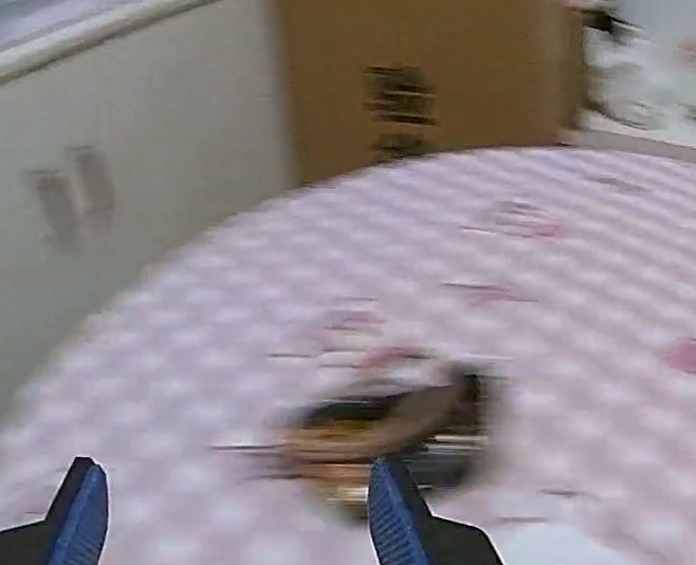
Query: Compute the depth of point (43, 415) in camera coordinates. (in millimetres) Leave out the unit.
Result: 263
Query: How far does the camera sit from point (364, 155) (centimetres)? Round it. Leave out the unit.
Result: 115
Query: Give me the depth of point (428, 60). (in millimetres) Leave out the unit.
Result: 996
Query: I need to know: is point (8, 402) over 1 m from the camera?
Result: no
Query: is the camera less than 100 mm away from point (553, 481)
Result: no
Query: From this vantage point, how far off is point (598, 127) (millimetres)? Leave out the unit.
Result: 1337
